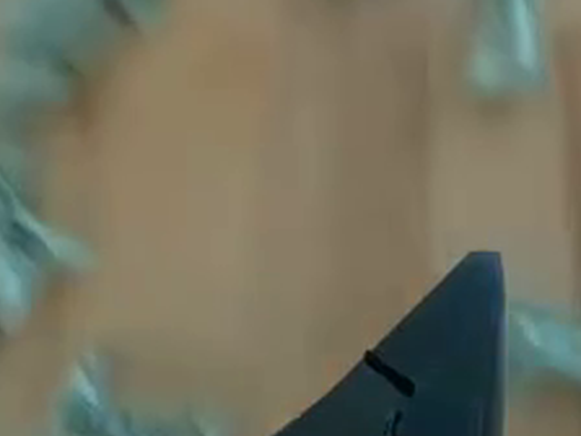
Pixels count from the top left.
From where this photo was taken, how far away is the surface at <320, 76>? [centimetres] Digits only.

21.3

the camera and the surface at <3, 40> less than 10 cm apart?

no

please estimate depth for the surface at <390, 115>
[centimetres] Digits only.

20.3

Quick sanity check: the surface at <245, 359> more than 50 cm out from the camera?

no

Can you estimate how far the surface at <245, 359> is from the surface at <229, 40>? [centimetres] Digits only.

8.2

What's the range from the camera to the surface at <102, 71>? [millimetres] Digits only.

238

